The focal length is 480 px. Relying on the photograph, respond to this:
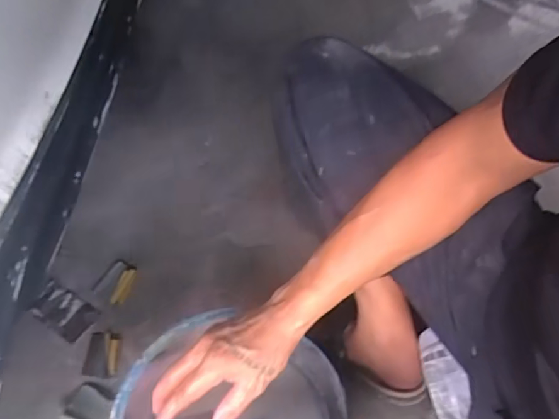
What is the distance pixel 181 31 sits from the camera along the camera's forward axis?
127.5 centimetres

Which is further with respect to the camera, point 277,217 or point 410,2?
point 410,2

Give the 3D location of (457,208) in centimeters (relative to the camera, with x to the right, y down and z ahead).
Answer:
(16.5, -0.1, 45.3)

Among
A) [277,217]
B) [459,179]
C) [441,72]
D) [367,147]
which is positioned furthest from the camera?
[441,72]

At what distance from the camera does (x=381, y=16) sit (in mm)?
1224

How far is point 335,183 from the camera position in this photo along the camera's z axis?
54.4cm

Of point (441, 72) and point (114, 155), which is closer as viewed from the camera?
point (114, 155)

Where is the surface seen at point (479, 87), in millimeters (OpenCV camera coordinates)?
(476, -291, 1163)

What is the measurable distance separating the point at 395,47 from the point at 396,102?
28.46 inches

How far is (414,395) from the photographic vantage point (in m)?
0.708

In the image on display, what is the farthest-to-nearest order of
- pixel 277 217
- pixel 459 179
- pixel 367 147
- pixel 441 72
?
pixel 441 72 > pixel 277 217 > pixel 367 147 > pixel 459 179

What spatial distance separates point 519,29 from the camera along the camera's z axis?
3.988ft

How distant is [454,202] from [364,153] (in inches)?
4.61

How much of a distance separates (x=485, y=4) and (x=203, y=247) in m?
0.988

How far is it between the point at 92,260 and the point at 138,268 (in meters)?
0.084

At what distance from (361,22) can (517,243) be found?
0.874 m

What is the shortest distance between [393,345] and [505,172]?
0.342 metres

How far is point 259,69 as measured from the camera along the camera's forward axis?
3.852 feet

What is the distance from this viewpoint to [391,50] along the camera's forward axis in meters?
1.171

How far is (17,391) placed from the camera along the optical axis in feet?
2.487

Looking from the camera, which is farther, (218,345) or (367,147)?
(367,147)

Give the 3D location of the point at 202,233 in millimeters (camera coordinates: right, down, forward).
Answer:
(-144, 44, 882)

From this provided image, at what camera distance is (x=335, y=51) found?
54.4cm
